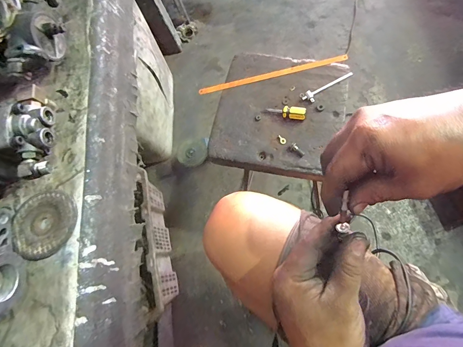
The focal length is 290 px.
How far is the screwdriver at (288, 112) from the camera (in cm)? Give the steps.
Opposite edges: (265, 110), (306, 115)
Real span across the line of sight ≈ 7.8 cm
Span in the image = √((306 − 265)² + (115 − 110)²) = 41 px
Distance from the camera = focal length × real span / span in the image = 290 × 7.8 / 41 = 55.2 cm
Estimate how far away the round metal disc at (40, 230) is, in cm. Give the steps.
Opposite edges: (45, 192), (45, 259)
Real span across the line of sight ≈ 9.6 cm
Span in the image = 259 − 192 = 67 px
Distance from the camera = focal length × real span / span in the image = 290 × 9.6 / 67 = 41.6 cm
